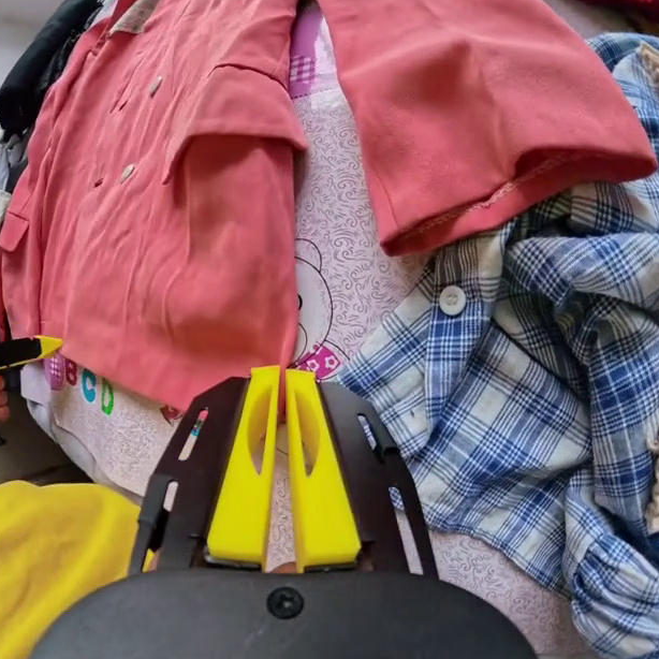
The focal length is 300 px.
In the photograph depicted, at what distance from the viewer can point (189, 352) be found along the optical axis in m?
0.18

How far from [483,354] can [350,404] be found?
0.236 feet

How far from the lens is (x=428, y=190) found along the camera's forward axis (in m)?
0.12

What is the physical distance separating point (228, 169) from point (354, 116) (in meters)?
0.07

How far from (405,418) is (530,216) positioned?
103mm

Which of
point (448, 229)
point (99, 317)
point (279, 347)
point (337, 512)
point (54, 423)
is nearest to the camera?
point (337, 512)

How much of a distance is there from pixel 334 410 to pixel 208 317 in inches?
3.94

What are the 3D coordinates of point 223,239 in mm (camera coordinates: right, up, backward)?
(-56, 50, -154)

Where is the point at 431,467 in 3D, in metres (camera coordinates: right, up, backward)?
(0.052, -0.065, -0.134)

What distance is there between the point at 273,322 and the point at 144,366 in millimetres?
118

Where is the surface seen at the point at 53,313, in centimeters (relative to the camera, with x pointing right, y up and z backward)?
(-36.6, 3.4, -29.5)

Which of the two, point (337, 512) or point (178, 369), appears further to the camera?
point (178, 369)

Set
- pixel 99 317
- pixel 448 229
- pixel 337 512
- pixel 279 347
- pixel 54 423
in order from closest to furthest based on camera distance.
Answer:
pixel 337 512
pixel 448 229
pixel 279 347
pixel 99 317
pixel 54 423

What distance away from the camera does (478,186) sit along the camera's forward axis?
0.346 ft

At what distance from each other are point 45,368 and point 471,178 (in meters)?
0.53

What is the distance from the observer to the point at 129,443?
0.21 metres

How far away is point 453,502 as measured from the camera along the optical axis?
125 mm

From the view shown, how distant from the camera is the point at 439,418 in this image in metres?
0.13

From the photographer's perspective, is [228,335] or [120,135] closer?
[228,335]

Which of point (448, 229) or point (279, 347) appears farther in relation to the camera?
point (279, 347)

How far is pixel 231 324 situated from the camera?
15.9 centimetres

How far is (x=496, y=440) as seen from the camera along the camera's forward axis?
0.12 m

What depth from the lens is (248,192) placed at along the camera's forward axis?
0.15 meters
